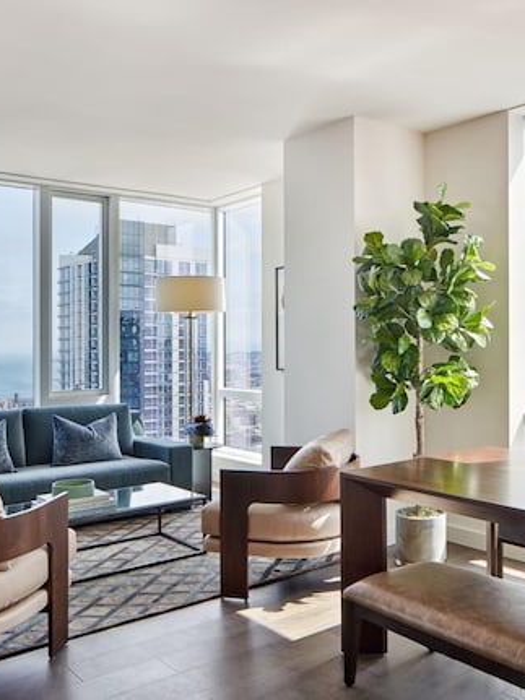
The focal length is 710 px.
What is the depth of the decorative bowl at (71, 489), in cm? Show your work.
Endpoints: (51, 489), (95, 487)
Real span ≈ 26.7 cm
Span in pixels = √((95 − 51)² + (489 − 487)²) = 44 px
Depth = focal length × real span / span in pixels = 710 × 26.7 / 44 = 430.8 cm
